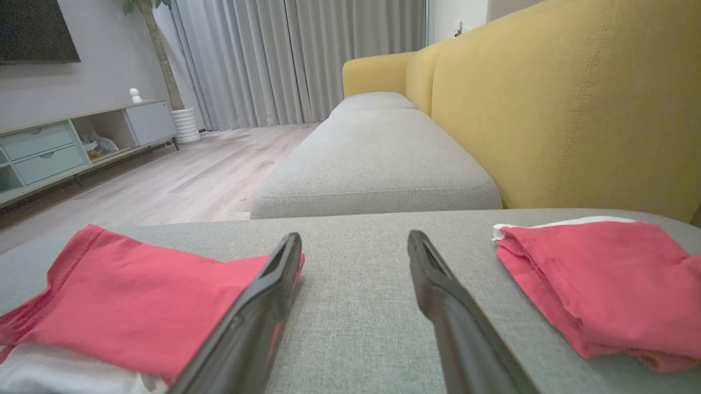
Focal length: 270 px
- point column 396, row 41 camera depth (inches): 119.2
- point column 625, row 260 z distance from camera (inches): 8.0
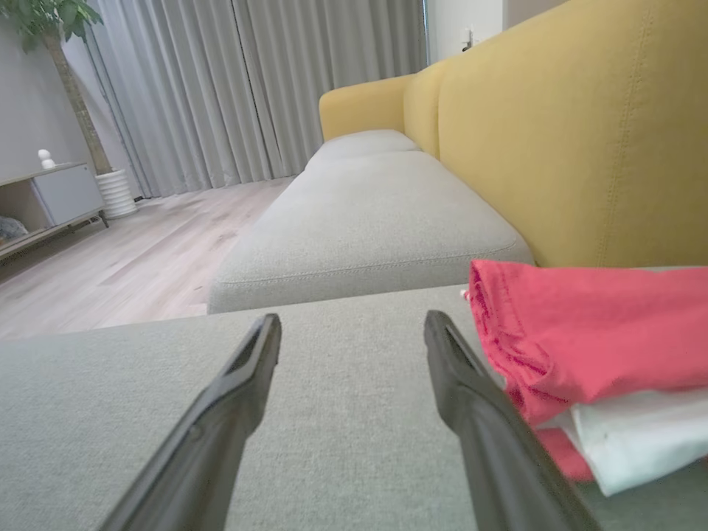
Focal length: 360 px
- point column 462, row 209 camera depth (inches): 27.5
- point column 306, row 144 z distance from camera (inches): 137.2
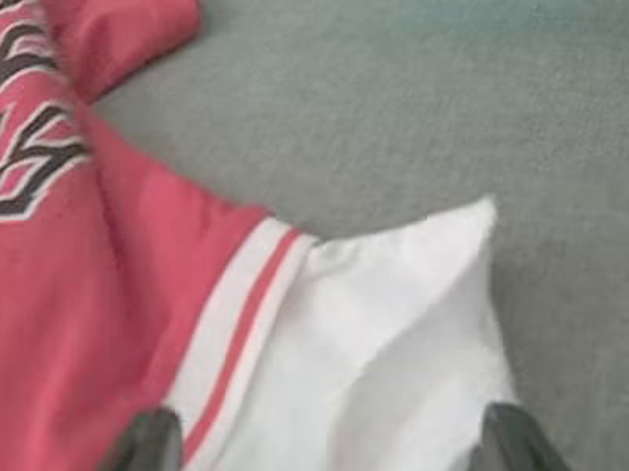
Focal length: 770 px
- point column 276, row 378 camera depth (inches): 5.7
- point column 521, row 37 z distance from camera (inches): 9.8
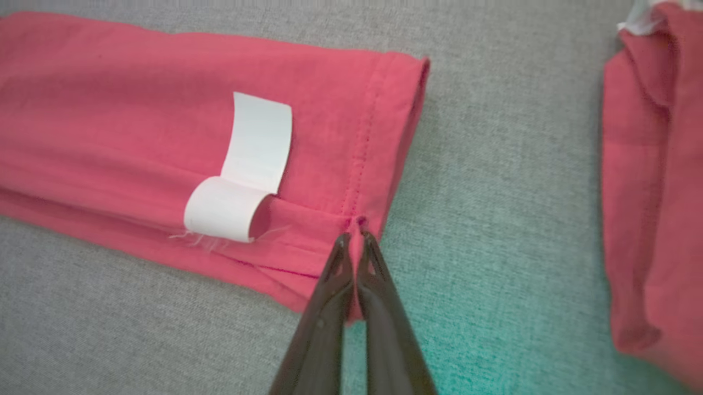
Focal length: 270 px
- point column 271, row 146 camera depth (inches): 4.5
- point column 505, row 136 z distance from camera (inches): 4.5
